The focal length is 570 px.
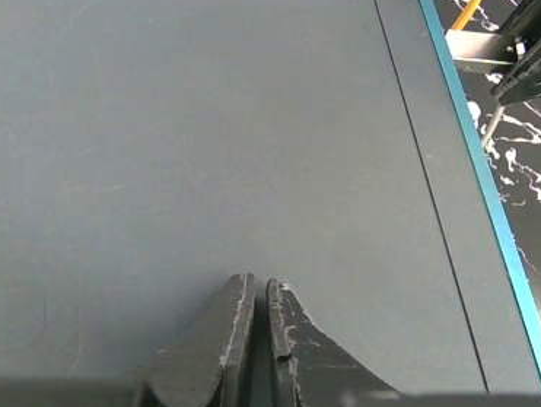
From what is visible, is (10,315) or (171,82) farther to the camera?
(171,82)

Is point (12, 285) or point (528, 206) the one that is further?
point (528, 206)

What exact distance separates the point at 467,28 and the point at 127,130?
50.9 cm

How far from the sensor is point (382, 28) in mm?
195

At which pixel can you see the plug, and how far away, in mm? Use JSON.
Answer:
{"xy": [477, 47], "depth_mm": 228}

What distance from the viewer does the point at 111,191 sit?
0.162m

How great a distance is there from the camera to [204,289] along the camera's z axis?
6.02 inches

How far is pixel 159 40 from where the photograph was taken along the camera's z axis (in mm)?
186

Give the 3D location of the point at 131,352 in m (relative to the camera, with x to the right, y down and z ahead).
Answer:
(-0.035, 0.038, 0.143)

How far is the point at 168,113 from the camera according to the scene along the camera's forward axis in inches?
6.90

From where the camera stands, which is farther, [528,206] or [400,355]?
[528,206]

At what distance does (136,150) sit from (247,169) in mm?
33

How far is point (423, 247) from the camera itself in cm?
16.4

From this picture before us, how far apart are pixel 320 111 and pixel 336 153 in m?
0.016

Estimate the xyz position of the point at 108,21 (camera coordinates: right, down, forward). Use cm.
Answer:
(-5.3, -5.9, 18.7)

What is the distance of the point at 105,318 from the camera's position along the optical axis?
5.75 inches

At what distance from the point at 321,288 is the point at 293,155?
4.2 cm

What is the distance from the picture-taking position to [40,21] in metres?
0.183
